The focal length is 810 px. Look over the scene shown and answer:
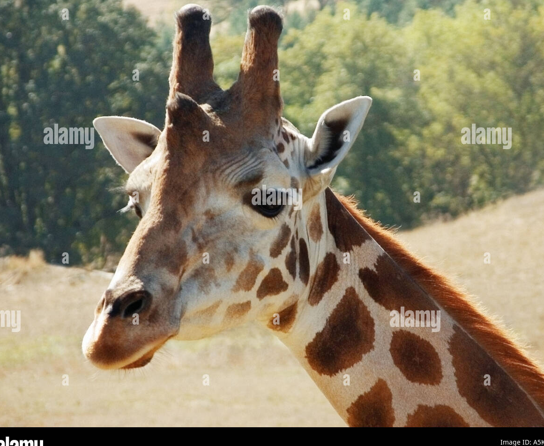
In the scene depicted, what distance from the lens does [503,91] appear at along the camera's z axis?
56584 mm

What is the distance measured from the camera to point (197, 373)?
69.8 feet

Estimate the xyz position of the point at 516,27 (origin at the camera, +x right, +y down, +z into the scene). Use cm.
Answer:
(1763, -1405, 5806)

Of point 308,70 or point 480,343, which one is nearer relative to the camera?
point 480,343

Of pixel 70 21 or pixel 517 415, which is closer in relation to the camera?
pixel 517 415

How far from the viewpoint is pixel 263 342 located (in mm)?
23720

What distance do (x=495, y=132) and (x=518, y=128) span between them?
13.0ft

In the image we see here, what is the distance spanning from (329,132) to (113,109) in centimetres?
3584

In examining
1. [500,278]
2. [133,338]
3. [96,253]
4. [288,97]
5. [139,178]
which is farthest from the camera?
[288,97]

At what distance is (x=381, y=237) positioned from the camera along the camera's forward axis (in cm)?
504

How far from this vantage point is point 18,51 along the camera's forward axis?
41138mm

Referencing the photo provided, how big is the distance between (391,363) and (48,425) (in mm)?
12778

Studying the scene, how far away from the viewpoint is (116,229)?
39.0m

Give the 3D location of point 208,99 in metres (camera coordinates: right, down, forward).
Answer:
(-0.36, -0.69, 4.53)

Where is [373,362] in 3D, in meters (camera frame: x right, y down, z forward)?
(0.57, 0.78, 4.50)

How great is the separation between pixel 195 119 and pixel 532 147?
55.1m

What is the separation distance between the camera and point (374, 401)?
176 inches

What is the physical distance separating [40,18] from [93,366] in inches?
1629

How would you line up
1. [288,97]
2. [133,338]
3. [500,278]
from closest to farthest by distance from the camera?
[133,338], [500,278], [288,97]

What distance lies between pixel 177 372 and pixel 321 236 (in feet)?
56.2

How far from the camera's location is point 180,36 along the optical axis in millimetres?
4718

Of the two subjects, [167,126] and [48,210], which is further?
[48,210]

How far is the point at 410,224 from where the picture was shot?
159ft
